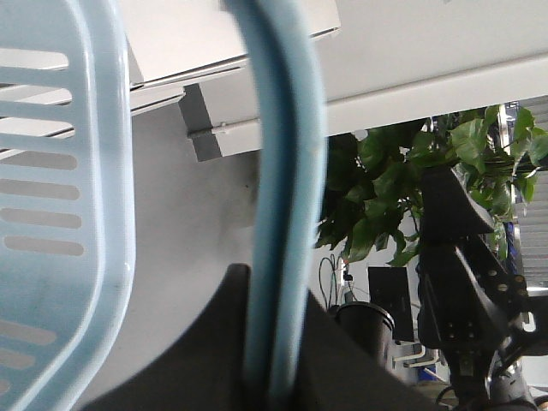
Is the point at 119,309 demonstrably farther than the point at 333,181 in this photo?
No

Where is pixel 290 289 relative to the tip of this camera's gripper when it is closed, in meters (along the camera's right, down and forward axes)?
(0.005, -0.010, -0.036)

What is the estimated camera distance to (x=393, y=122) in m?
1.309

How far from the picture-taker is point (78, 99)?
0.223 meters

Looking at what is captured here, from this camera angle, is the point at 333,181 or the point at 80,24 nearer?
the point at 80,24

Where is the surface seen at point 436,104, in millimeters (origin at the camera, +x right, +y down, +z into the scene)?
(508, -246, 1241)

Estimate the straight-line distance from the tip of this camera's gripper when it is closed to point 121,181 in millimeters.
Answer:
147

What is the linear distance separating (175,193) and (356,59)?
31.19 inches

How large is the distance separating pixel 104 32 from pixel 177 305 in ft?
4.670

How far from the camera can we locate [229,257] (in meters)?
1.844

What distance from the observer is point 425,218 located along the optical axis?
0.336m

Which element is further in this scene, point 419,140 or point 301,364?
point 419,140

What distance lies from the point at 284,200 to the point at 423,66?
49.98 inches

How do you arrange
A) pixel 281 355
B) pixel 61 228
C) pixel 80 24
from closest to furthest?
pixel 281 355, pixel 80 24, pixel 61 228

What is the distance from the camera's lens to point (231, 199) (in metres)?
1.896

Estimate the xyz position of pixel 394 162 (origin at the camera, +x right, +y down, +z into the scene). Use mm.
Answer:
(488, -95, 1570)

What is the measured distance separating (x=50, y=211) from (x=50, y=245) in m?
0.020

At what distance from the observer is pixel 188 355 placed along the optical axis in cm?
7.1

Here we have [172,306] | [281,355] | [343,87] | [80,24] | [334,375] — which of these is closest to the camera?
[334,375]

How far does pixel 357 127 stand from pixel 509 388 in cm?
109.1

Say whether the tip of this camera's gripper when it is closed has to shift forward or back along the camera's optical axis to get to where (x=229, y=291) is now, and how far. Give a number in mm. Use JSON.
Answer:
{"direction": "back", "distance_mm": 23}

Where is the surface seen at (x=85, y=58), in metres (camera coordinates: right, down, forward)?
(-0.091, -0.067, 0.219)

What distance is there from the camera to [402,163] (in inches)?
61.83

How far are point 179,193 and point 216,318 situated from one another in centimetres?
153.7

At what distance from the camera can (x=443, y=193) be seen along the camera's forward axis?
0.327m

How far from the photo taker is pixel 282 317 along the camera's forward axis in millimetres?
87

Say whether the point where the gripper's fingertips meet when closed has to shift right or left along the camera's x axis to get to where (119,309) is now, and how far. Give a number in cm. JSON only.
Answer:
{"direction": "left", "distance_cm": 8.3}
